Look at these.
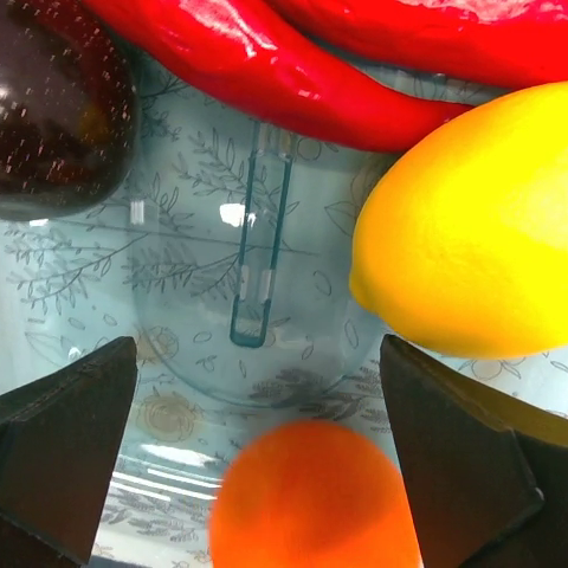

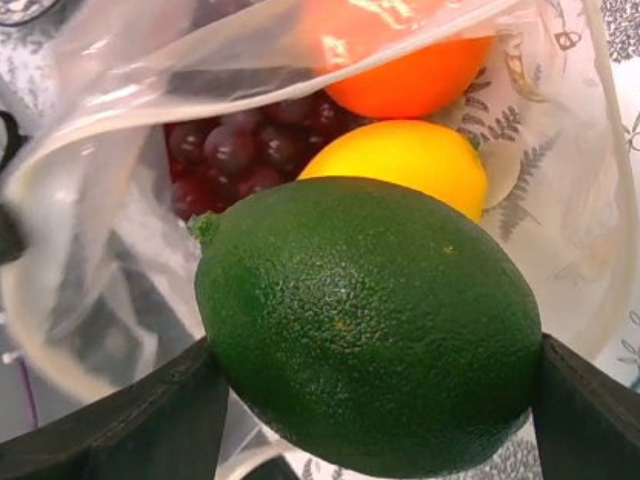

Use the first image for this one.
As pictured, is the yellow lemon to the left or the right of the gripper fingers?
right
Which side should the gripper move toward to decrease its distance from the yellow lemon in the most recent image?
right
